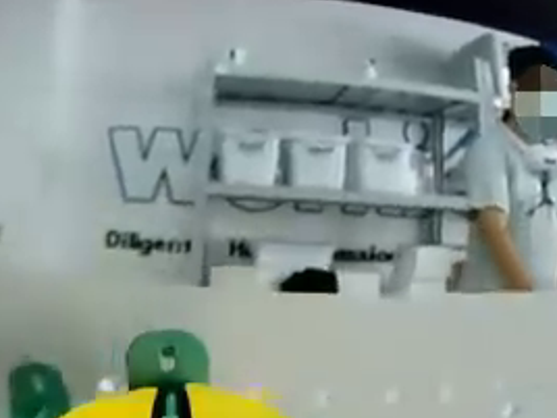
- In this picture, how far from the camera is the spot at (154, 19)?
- about 2.58 m
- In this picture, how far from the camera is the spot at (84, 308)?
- about 0.14 m
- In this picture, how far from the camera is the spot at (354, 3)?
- about 2.78 m
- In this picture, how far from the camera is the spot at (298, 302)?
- about 0.15 m
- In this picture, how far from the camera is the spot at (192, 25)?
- about 2.61 m
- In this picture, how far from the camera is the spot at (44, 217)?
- about 2.34 m
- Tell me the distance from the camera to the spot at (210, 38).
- about 2.63 m
